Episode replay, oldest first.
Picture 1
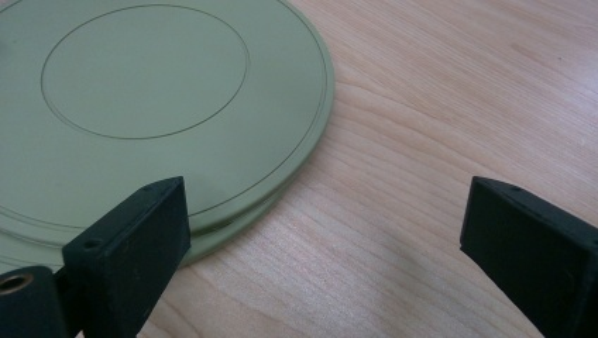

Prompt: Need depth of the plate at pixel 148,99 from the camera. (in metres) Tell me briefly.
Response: Roughly 0.110m from the viewpoint.

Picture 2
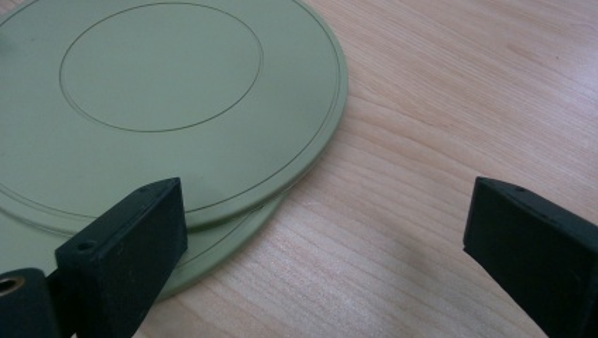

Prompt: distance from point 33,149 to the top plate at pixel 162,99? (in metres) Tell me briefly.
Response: Roughly 0.042m in a straight line.

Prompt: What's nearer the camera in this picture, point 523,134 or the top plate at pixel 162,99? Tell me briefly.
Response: The top plate at pixel 162,99 is in front.

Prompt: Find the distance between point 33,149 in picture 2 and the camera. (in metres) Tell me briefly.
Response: Looks like 0.094m.

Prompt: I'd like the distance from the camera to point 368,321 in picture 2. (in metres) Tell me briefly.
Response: It's 0.103m away.

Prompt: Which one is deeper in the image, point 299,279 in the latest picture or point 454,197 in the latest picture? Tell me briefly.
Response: Point 454,197 in the latest picture, I'd say.

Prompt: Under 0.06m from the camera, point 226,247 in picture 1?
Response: no

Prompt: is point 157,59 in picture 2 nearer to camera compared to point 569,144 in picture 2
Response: yes

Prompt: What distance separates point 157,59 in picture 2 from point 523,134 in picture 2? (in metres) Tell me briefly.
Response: About 0.175m apart.

